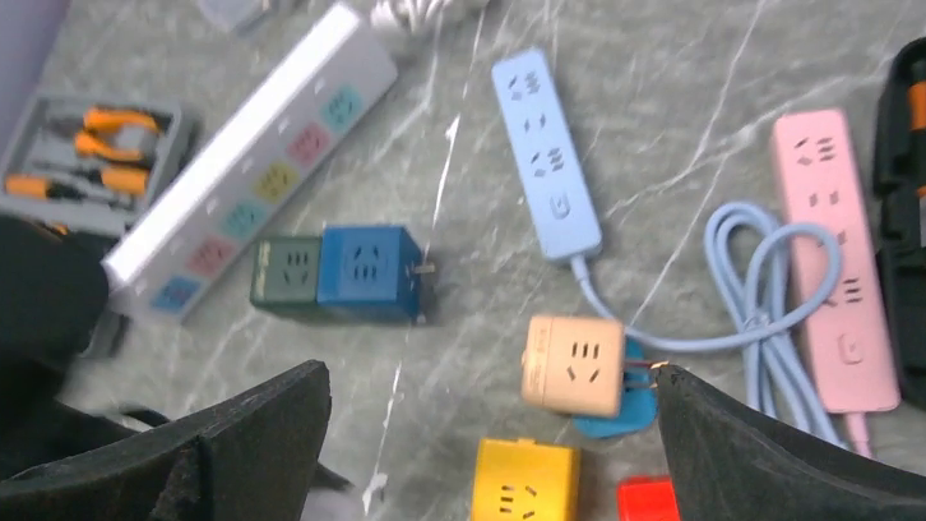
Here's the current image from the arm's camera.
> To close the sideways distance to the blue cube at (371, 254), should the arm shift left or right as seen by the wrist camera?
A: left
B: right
A: left
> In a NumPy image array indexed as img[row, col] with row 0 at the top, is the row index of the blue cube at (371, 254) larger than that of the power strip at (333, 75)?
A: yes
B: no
A: yes
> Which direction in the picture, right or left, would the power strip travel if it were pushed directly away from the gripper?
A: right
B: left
B: left
